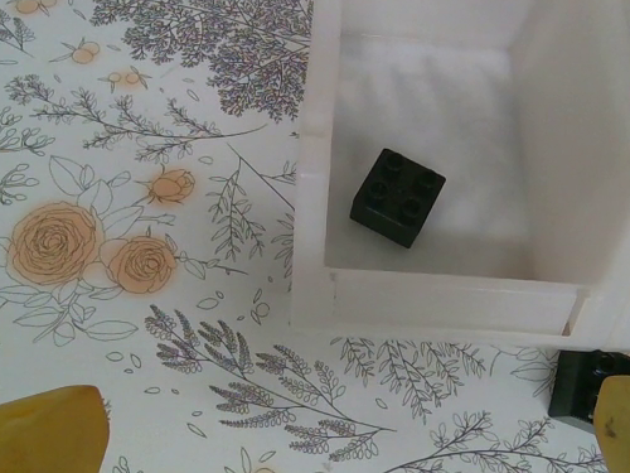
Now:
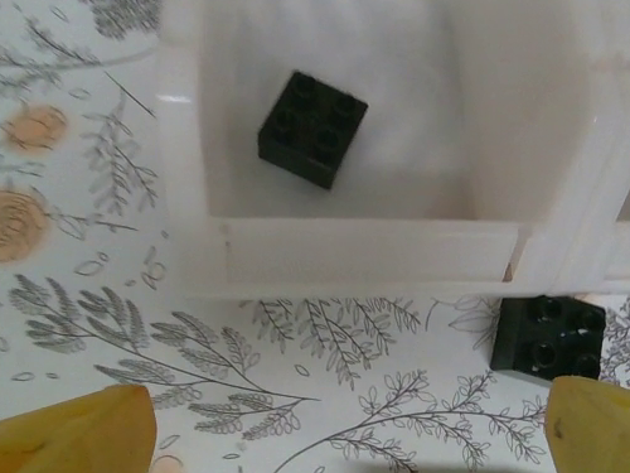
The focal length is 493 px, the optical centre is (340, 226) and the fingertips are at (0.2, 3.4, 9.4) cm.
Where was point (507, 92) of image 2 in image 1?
[566, 174]
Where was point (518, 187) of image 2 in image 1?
[576, 254]
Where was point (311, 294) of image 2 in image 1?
[392, 337]
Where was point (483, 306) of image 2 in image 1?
[542, 358]
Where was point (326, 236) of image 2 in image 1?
[414, 288]
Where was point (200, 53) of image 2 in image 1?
[327, 140]
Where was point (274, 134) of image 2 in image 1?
[366, 200]
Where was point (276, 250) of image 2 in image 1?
[372, 297]
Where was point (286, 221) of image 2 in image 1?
[382, 273]
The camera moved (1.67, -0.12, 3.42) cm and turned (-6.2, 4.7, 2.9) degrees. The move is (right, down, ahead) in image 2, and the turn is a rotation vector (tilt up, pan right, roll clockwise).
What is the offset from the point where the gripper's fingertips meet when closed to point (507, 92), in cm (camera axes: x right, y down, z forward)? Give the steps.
Match in image 1: (566, 174)
Lens distortion: small
Corrected for the turn = (566, 174) rotated by (6.2, -4.7, -2.9) degrees = (518, 112)
Parallax in y = 112 − 92 = 20 px
Pixels from centre = 112 − 226 = -114 px
Depth = (focal length × move down − pixels from centre × move ahead) ÷ parallax = (493 × (-0.12) − (-114) × 3.42) ÷ 20 = (-59.16 − (-389.88)) ÷ 20 = 330.72 ÷ 20 = 16.5 cm
Right of the camera = (x − centre x) × depth ÷ focal length = (507 − 340) × 16.5 ÷ 493 = 5.6 cm
Down from the camera = (y − centre y) × depth ÷ focal length = (92 − 226) × 16.5 ÷ 493 = -4.5 cm
Offset = (right, down, depth) − fingertips = (5.6, -4.5, 16.5) − (0.2, 3.4, 9.4) = (5.4, -7.9, 7.1) cm
Between the fingers? no
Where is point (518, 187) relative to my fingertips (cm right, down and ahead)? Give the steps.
Match in image 1: (576, 254)
Lens distortion: small, but there's too little parallax to triangulate reliably
Estimated depth ≈ 15.9 cm
Right of the camera = (x − centre x) × depth ÷ focal length = (518 − 340) × 15.9 ÷ 493 = 5.7 cm
Down from the camera = (y − centre y) × depth ÷ focal length = (187 − 226) × 15.9 ÷ 493 = -1.3 cm
Offset = (right, down, depth) − fingertips = (5.7, -1.3, 15.9) − (0.2, 3.4, 9.4) = (5.5, -4.7, 6.5) cm
Between the fingers? no
